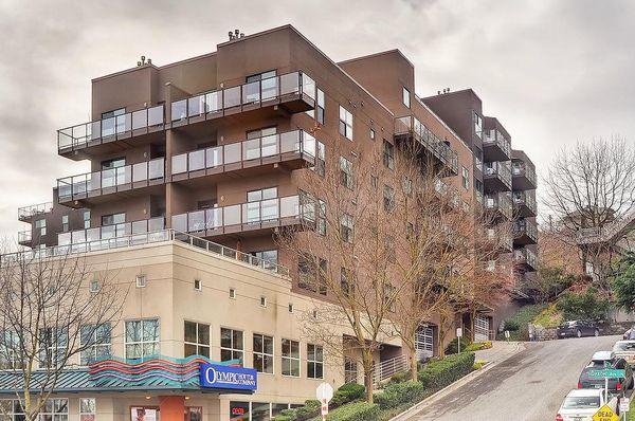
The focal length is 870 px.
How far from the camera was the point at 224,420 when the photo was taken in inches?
1406

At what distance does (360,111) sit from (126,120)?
1328cm

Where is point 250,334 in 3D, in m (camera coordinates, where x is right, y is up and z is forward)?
(-2.98, -5.52, 38.47)

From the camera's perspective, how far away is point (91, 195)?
48594 mm

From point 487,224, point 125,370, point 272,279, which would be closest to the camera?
point 125,370

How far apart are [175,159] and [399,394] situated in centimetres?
1681

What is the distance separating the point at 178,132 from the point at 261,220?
7674 mm

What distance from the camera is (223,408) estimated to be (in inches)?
1415

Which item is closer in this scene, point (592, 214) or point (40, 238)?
point (40, 238)

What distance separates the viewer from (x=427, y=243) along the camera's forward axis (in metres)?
42.8

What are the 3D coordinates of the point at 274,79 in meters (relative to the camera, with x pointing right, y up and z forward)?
(-2.12, 6.47, 42.91)

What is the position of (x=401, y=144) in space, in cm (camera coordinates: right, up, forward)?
(521, 410, 5366)

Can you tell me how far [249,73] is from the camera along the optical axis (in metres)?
45.1

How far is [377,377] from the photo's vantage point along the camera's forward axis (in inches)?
1948

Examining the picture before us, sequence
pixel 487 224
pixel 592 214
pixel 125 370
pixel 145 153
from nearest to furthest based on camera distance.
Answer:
pixel 125 370
pixel 145 153
pixel 487 224
pixel 592 214

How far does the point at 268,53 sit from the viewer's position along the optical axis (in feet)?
146

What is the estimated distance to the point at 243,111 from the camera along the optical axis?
142ft

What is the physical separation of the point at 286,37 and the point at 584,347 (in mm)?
29360

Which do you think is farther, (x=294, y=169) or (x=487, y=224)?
(x=487, y=224)

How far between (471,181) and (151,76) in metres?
28.2

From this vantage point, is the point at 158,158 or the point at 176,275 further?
the point at 158,158

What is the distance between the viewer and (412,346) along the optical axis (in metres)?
42.5

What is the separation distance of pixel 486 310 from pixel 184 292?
121 feet
